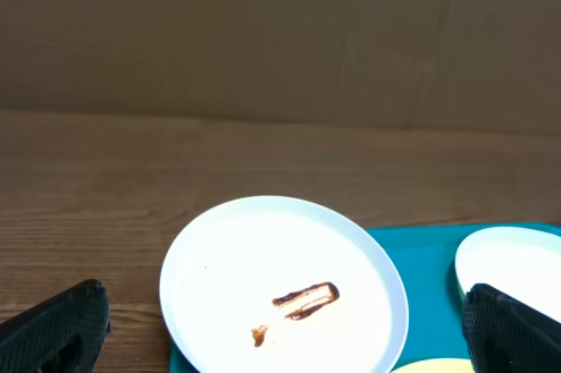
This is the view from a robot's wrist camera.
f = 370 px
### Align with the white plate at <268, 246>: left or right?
Left.

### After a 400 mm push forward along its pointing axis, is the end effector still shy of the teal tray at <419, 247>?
No.

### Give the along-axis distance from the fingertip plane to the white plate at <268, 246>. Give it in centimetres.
18.8 cm.

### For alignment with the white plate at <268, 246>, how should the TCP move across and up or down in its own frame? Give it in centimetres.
Left: 1.6 cm, down: 12.9 cm.

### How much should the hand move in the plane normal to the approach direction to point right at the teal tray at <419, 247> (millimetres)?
Right: 130 mm, down: 156 mm.

